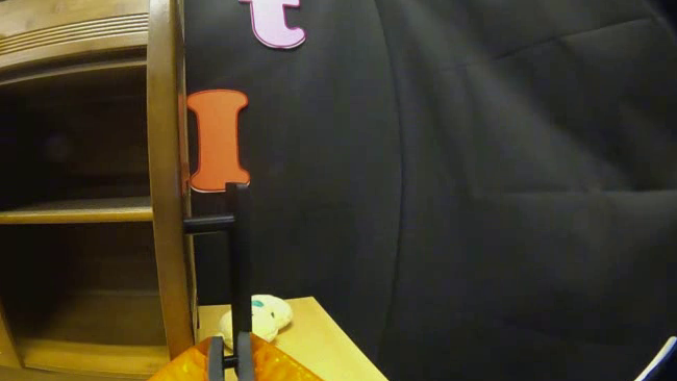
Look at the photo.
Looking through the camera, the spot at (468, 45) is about 81.6 cm away.
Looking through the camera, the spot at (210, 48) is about 84.6 cm away.
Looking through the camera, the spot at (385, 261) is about 103.7 cm away.
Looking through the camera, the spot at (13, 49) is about 24.2 cm away.
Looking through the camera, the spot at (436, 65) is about 91.3 cm away.
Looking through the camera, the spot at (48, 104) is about 42.3 cm away.
